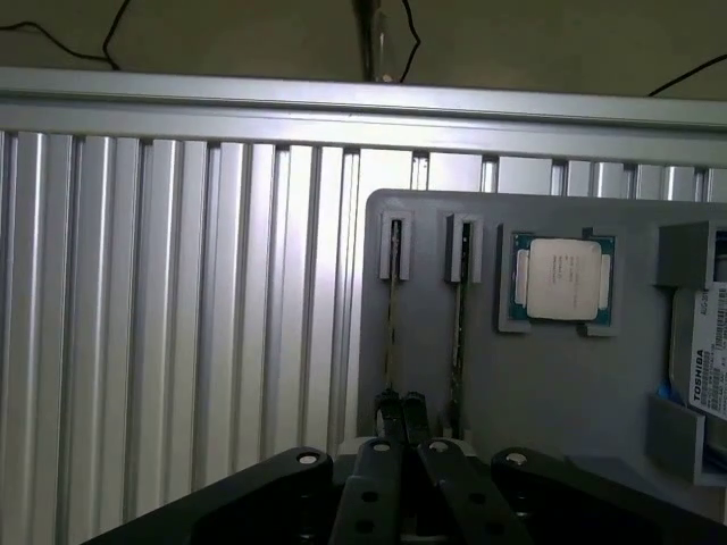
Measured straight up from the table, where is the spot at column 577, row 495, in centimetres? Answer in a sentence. Relative to the table, the height of the spot at column 577, row 495 is 16.9 cm.
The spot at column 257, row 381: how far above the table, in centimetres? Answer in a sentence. Measured up from the table, the spot at column 257, row 381 is at 0.0 cm.
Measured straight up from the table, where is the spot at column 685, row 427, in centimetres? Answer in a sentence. Measured up from the table, the spot at column 685, row 427 is at 4.0 cm.
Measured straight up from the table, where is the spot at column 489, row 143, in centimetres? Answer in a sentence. Relative to the table, the height of the spot at column 489, row 143 is 0.0 cm.
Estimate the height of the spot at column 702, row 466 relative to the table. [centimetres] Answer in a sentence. The spot at column 702, row 466 is 4.3 cm above the table.
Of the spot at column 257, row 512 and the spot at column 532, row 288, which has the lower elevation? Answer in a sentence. Of the spot at column 257, row 512 and the spot at column 532, row 288, the spot at column 532, row 288 is lower.
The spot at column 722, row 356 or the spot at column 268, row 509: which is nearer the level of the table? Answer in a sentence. The one that's lower is the spot at column 722, row 356.
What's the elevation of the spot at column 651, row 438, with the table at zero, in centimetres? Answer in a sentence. Relative to the table, the height of the spot at column 651, row 438 is 1.6 cm.
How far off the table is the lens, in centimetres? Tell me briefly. The camera is 25.6 cm above the table.
